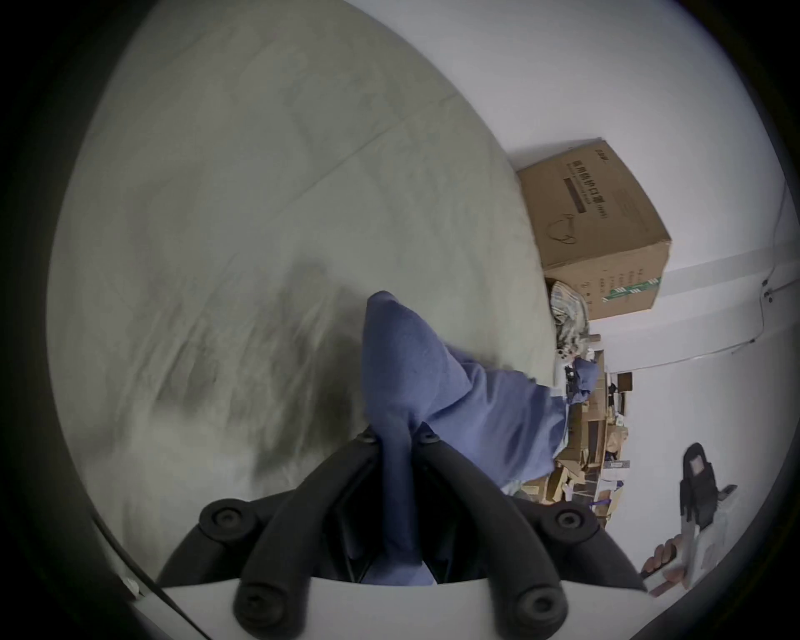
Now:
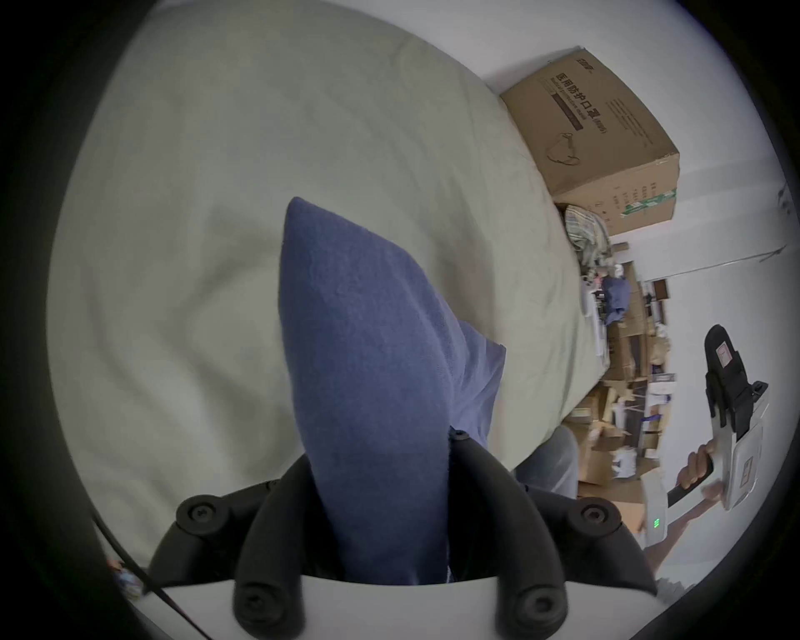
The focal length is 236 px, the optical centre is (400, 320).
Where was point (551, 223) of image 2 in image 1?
[539, 292]
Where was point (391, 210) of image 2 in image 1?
[410, 203]
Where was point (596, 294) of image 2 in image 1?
[567, 370]
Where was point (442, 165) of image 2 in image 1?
[460, 194]
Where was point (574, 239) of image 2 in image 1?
[556, 313]
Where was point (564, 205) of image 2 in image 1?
[552, 280]
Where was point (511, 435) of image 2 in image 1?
hidden
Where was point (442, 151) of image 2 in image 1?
[463, 185]
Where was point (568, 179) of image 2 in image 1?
[561, 256]
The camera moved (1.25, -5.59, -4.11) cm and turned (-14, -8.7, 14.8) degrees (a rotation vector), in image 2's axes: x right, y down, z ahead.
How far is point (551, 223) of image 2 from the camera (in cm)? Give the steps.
Match in image 1: (539, 292)
Lens distortion: too large to triangulate
Estimated depth: about 51.3 cm
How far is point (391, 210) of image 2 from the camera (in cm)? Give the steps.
Match in image 1: (410, 203)
Lens distortion: too large to triangulate
Estimated depth: about 21.9 cm
